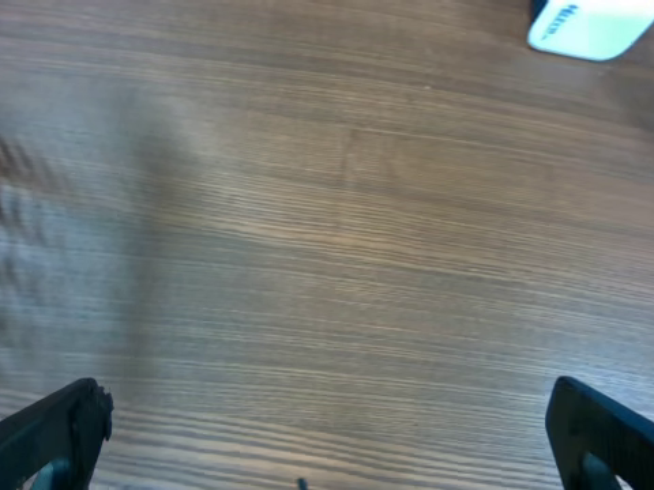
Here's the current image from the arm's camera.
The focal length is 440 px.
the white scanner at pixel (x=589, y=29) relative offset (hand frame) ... right 8.4 inches; up 2.9 inches; forward 12.9 inches
